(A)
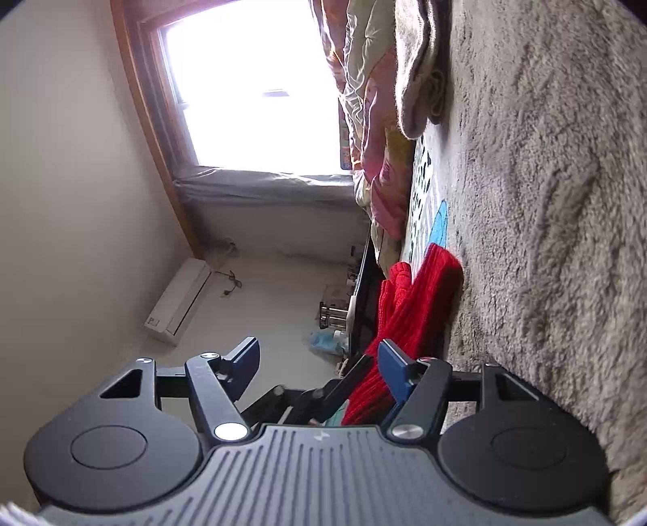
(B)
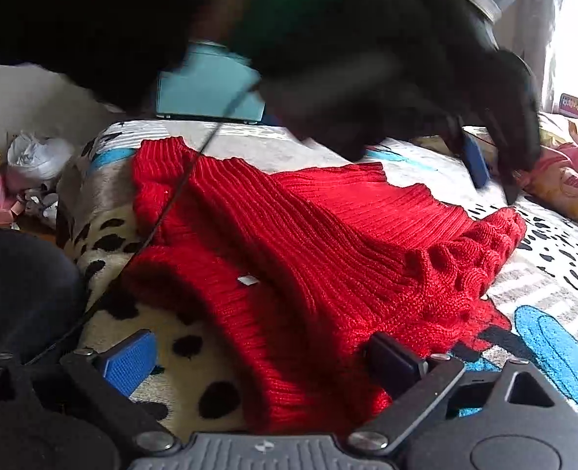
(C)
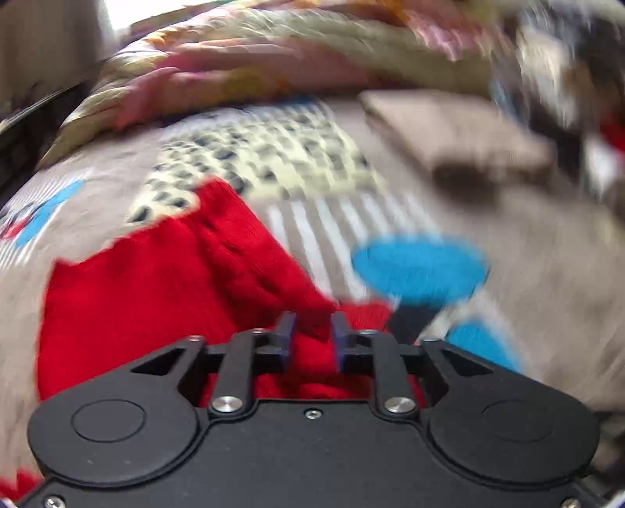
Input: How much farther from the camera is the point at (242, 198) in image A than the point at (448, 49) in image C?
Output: 1.70 m
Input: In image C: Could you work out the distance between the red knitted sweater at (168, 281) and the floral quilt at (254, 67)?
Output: about 0.57 m
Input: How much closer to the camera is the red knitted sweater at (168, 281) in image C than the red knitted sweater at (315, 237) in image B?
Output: 0.04 m
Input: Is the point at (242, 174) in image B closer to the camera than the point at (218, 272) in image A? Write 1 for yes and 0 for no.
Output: 1
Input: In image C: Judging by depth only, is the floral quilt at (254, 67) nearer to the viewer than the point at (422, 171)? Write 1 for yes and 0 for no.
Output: 0
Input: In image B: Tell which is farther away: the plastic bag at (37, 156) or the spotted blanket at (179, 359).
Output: the plastic bag
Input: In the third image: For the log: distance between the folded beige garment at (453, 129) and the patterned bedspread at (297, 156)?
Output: about 0.22 m
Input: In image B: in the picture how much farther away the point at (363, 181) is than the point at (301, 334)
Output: about 0.26 m
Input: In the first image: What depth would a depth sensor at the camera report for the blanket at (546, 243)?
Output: about 0.06 m
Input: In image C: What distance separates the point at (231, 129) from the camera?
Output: about 0.45 m
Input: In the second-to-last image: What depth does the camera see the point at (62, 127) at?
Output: about 1.42 m
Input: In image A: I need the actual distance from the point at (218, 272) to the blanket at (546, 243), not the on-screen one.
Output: about 2.87 m
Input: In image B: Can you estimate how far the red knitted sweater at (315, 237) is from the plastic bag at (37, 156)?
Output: about 1.43 m
